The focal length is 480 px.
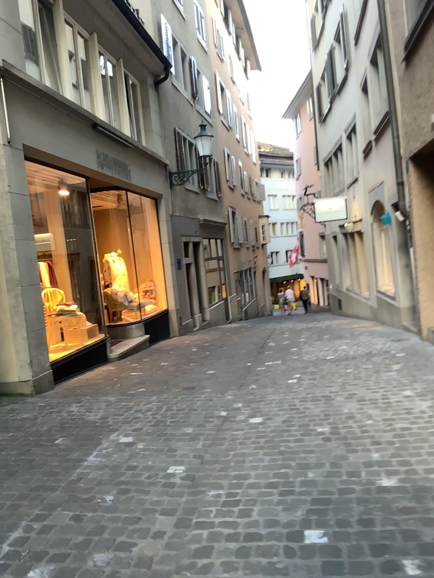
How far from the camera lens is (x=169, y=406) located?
4609mm

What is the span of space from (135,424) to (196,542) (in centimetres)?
191

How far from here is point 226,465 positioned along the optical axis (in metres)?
3.13

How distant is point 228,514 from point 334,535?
1.85 ft

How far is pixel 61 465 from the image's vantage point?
3305 mm

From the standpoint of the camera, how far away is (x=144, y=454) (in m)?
3.42

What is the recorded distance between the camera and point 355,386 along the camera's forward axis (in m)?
4.62

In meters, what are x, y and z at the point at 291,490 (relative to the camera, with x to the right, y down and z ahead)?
(0.42, 1.16, 2.68)

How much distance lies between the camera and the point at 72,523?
2.53 metres

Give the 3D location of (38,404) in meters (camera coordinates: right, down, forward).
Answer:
(-1.80, 1.23, 4.87)

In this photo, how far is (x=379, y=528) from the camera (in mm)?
2207

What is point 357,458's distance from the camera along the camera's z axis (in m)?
3.00

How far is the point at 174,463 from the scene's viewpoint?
324cm

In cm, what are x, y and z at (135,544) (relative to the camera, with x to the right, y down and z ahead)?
(-39, 126, 231)
